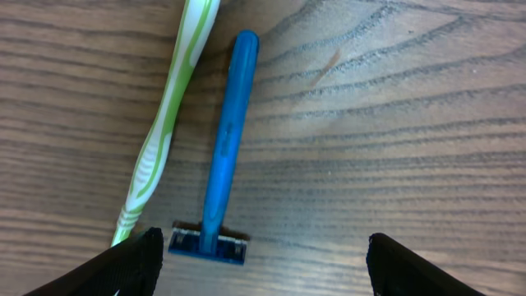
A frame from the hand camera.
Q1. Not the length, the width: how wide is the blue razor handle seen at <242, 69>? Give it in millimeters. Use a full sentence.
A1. The true width of the blue razor handle seen at <242, 69> is 10 mm.

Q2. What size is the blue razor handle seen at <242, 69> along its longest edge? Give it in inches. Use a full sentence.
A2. At its longest, the blue razor handle seen at <242, 69> measures roughly 4 in.

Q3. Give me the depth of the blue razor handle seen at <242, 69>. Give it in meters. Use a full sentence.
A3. From where the picture was taken, the blue razor handle seen at <242, 69> is about 0.11 m away.

